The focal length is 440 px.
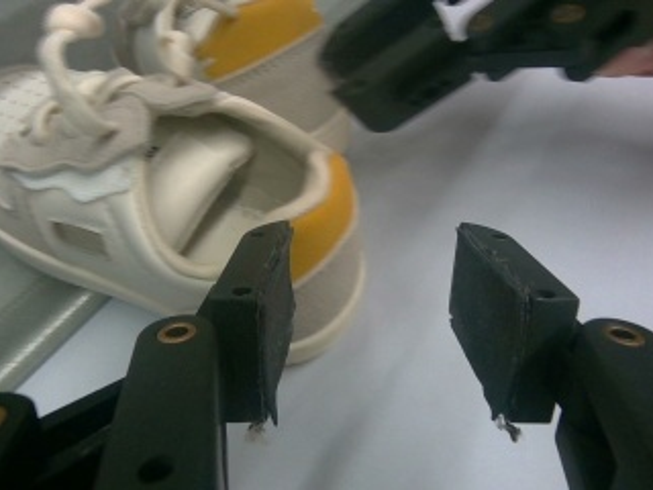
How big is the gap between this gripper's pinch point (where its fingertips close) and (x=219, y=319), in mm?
50

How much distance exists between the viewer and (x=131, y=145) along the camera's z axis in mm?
115

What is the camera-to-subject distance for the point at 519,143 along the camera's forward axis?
0.704ft

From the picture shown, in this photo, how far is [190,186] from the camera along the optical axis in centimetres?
13.6

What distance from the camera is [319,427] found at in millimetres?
144

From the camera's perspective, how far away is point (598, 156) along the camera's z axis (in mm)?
209

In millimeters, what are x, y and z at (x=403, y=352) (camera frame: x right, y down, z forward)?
(27, 38, 158)

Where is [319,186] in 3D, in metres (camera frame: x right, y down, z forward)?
(-0.002, -0.014, 0.108)

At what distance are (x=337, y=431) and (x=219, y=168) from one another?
9.3 cm

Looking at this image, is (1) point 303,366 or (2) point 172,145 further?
(1) point 303,366

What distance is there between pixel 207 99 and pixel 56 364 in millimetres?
110

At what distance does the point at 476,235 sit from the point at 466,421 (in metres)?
0.082

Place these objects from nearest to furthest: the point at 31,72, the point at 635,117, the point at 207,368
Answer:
the point at 207,368 → the point at 31,72 → the point at 635,117

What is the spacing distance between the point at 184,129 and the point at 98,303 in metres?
0.081

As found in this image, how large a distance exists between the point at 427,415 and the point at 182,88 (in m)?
0.126

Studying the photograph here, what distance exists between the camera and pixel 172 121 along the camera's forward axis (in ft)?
0.432

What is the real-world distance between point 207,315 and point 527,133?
0.659ft

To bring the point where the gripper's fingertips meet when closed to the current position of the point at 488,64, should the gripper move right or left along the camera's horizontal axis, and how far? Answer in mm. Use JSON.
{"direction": "right", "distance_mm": 34}

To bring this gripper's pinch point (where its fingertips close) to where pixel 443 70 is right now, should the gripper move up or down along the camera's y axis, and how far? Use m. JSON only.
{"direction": "up", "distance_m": 0.054}

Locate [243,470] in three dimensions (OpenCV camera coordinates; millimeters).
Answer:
(-26, 70, 138)

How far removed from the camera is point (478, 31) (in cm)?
11.9

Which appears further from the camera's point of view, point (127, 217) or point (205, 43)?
point (205, 43)

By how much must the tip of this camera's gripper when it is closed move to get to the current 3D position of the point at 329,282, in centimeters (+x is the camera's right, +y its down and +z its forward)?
(-1.1, 0.8, 0.1)

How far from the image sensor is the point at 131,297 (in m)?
0.140

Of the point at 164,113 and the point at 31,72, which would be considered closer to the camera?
the point at 164,113

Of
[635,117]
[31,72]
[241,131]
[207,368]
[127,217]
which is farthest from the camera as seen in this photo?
[635,117]

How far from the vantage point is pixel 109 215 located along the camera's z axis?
119 mm
